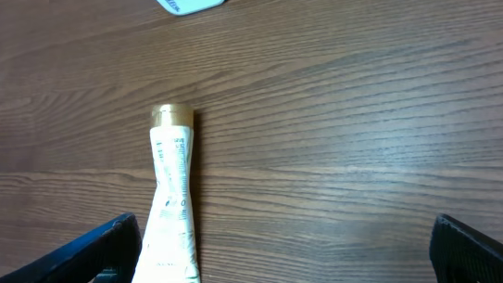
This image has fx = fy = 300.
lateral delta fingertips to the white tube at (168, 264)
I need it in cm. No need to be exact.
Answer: 12 cm left
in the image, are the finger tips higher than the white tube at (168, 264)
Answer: yes
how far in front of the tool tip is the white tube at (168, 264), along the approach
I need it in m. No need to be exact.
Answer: approx. 0.15 m
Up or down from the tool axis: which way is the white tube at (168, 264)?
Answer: down
